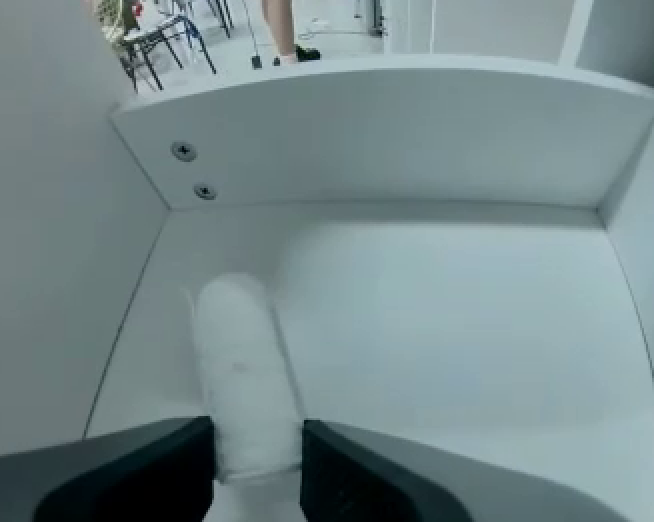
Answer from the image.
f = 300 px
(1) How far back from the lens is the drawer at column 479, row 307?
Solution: 147 mm
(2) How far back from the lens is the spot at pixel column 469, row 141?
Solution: 143 mm
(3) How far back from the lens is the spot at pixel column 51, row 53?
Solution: 88 mm
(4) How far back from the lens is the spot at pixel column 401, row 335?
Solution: 141 mm
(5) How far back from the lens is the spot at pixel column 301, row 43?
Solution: 1844 mm
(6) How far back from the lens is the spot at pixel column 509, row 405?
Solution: 123 mm
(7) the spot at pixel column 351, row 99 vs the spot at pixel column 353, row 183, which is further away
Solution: the spot at pixel column 353, row 183
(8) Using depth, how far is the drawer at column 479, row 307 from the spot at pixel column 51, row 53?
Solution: 240 mm
